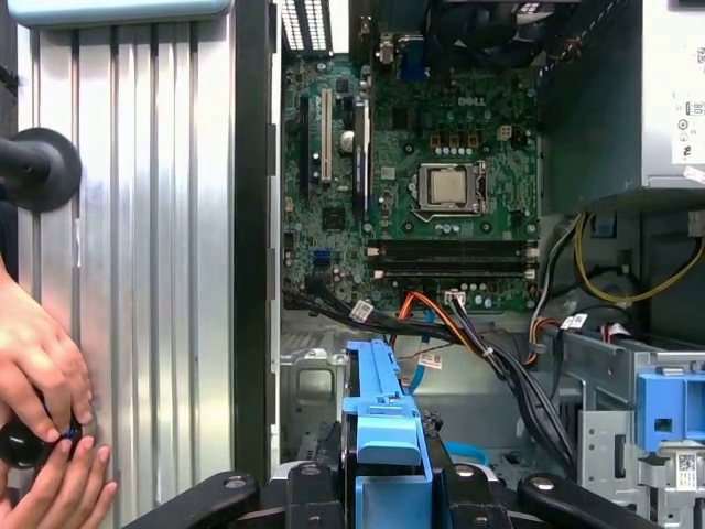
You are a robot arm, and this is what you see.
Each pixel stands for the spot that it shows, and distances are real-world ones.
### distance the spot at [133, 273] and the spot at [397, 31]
33.8 centimetres

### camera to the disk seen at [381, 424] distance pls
12.9 centimetres

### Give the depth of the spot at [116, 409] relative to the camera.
43.7 centimetres

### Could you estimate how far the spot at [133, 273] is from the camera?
43.6 centimetres

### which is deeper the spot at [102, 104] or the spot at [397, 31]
the spot at [102, 104]

